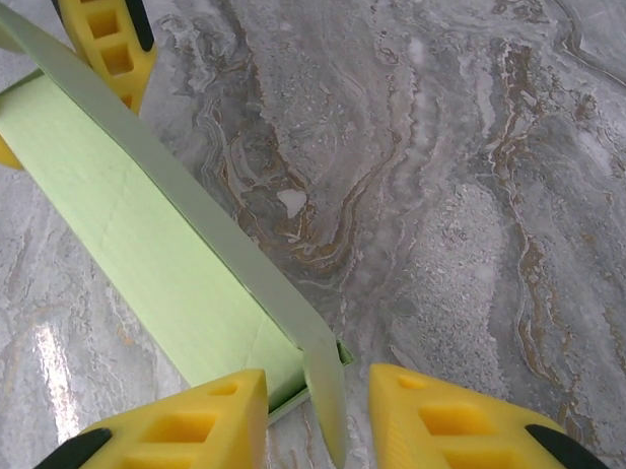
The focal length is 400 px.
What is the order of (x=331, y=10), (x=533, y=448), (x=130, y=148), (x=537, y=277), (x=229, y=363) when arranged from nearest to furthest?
(x=533, y=448) < (x=229, y=363) < (x=130, y=148) < (x=537, y=277) < (x=331, y=10)

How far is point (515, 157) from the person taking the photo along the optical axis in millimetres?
279

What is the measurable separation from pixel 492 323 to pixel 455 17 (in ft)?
0.908

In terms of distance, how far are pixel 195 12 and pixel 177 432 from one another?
374 mm

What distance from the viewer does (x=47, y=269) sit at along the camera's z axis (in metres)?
0.237

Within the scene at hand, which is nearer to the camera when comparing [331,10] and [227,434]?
[227,434]

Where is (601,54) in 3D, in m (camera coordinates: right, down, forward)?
(0.243, -0.152, 0.330)

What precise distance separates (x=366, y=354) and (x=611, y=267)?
162 mm

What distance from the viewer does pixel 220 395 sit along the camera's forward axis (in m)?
0.077

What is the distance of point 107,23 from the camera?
0.495 ft

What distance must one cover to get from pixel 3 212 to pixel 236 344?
0.786 feet

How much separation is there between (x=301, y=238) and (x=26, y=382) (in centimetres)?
16.8

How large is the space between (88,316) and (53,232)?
65 millimetres

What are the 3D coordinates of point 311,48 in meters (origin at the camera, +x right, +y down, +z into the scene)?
(-0.001, -0.156, 0.331)

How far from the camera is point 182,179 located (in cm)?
12.7

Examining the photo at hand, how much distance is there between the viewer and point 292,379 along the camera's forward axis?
10.3 cm

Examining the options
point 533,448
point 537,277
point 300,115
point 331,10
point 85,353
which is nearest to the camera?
point 533,448

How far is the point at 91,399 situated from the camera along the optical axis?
0.203 meters

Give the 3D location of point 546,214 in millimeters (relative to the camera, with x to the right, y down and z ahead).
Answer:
(153, -13, 257)

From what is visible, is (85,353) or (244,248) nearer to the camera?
(244,248)

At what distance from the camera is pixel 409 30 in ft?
1.122

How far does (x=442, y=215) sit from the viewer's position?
0.256 metres

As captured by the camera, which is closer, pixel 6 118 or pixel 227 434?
pixel 227 434
